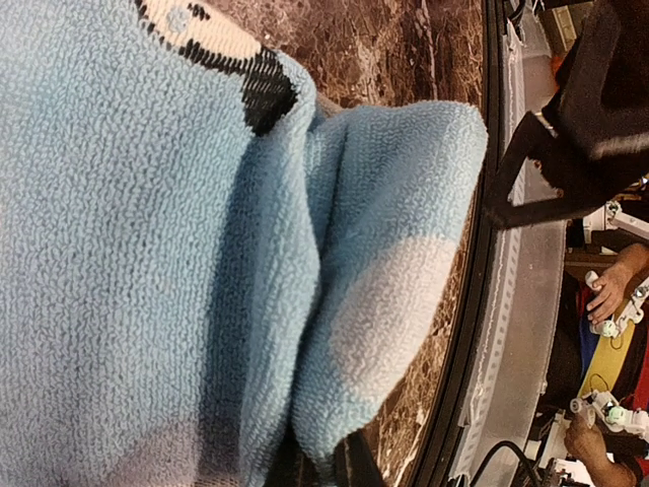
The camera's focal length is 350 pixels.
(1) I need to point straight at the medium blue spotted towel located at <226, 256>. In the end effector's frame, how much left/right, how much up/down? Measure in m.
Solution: 0.03 metres to the left and 0.05 metres up
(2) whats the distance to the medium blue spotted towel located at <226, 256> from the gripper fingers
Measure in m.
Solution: ~0.06 metres
